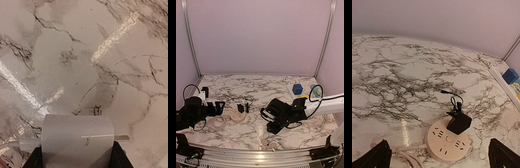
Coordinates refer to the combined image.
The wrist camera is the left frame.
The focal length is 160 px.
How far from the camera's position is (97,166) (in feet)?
0.273

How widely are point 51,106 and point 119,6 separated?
12.3cm

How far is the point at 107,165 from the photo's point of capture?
0.276ft

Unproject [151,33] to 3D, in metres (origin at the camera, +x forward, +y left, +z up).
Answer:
(0.146, -0.071, 0.051)

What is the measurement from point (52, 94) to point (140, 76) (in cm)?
9.0

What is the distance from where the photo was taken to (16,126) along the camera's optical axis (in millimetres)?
154

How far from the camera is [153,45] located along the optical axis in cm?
14.7

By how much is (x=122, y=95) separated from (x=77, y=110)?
0.047 m

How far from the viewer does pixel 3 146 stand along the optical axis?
0.156 meters

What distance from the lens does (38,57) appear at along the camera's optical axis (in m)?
0.147

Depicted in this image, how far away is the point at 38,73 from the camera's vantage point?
14.8cm

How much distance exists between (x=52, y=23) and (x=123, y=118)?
0.119 metres

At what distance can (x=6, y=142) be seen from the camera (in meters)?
0.157

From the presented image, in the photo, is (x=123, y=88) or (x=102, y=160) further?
(x=123, y=88)

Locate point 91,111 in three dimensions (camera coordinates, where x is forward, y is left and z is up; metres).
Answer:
(0.153, -0.007, -0.027)

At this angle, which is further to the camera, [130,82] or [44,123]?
[130,82]

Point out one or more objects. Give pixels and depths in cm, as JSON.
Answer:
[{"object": "marble table", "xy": [65, 35], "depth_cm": 14.5}]
